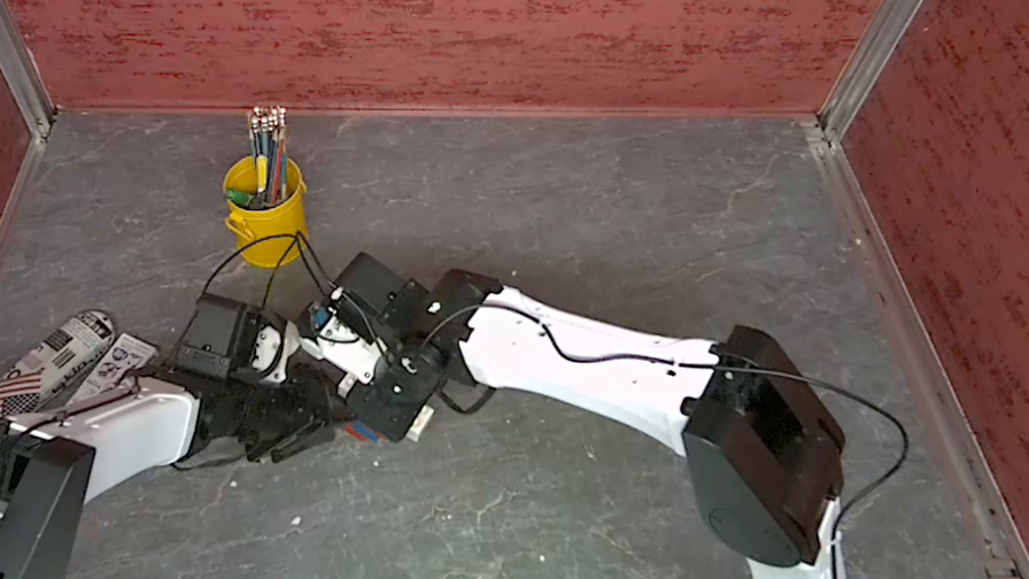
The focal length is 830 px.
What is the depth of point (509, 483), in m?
0.893
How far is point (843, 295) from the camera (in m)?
1.048
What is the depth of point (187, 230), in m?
1.104
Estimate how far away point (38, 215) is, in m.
1.124
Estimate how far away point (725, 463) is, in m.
0.482
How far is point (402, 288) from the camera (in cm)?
70.7
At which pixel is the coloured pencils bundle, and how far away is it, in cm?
(270, 141), 97.7 cm
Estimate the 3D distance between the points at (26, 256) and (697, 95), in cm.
96.9
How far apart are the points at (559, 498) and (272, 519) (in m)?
0.304
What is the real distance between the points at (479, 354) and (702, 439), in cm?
17.3
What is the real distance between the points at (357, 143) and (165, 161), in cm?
27.3
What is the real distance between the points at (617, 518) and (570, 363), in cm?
39.5
